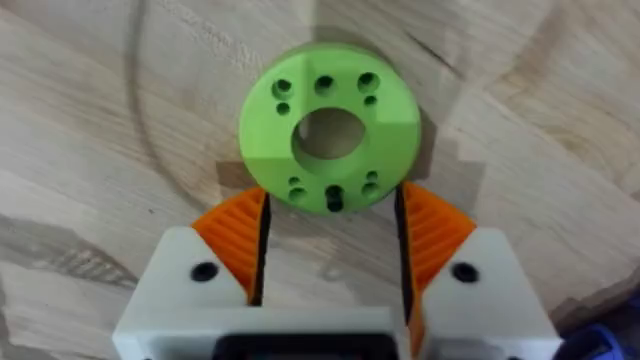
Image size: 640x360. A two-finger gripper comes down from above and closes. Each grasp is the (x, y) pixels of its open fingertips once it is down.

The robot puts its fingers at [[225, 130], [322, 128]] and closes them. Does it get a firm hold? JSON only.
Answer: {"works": true}

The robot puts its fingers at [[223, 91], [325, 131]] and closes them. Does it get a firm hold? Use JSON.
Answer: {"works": true}

